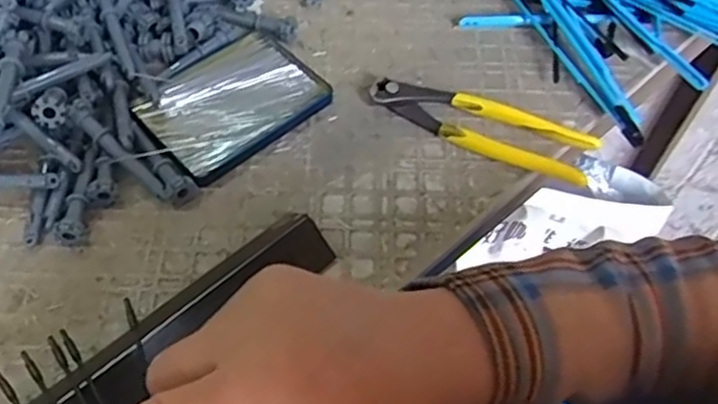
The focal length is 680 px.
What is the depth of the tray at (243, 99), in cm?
51.8
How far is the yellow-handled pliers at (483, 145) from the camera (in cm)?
49.9
